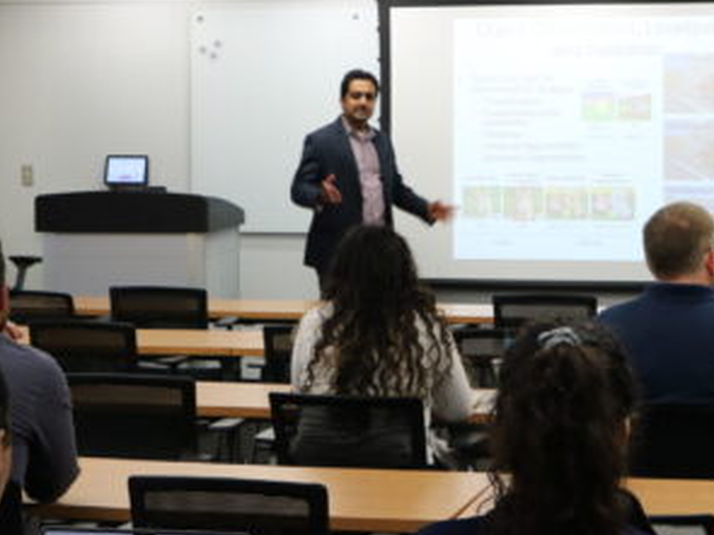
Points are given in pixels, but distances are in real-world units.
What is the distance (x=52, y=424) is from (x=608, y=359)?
2500 mm

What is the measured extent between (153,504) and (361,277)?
1384 mm

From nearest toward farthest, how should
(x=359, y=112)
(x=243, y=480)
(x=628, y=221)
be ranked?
(x=243, y=480) → (x=359, y=112) → (x=628, y=221)

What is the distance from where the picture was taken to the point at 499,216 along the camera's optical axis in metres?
13.2

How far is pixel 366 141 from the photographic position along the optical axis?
1093cm

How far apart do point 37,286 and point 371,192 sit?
408 centimetres

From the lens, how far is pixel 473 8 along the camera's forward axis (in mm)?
13032

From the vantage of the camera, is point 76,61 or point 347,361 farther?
point 76,61

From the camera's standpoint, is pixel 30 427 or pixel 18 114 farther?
pixel 18 114

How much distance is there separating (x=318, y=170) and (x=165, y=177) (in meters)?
3.32

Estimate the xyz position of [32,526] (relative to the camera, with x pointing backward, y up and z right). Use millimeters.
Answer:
(-5304, -691, -865)

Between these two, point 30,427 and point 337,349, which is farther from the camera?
point 337,349

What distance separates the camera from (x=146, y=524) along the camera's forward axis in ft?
15.2

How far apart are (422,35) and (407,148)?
761 mm

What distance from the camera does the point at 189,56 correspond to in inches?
544

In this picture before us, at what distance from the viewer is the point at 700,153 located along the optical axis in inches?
503

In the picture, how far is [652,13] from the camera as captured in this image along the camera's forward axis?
12.8 meters

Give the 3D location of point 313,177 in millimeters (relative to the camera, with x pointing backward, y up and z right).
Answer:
(-10796, 486, -236)

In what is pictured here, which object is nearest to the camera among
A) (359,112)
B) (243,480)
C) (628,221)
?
(243,480)

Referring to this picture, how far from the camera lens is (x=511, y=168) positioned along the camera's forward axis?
13.1 meters

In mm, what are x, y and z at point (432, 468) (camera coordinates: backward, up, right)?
(-5883, -597, 223)

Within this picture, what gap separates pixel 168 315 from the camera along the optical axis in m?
9.69

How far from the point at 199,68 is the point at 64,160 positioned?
1.23 meters
